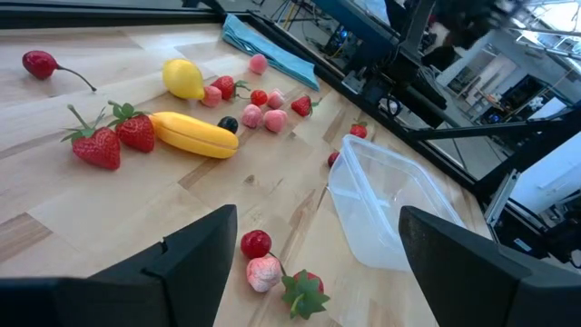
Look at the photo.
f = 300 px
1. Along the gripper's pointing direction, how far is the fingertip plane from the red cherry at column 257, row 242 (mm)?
Roughly 146 mm ahead of the tips.
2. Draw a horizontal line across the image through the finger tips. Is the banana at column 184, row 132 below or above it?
The banana at column 184, row 132 appears above the finger tips in the image.
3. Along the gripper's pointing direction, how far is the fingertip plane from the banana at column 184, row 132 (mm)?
Roughly 226 mm ahead of the tips.
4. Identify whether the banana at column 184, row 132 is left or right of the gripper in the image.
My answer: left.
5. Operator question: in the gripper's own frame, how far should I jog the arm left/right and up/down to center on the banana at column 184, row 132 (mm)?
It's 133 mm left and 21 mm down in the gripper's frame.
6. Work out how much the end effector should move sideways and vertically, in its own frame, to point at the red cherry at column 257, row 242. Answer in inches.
It's 1.8 in left and 4.4 in down.
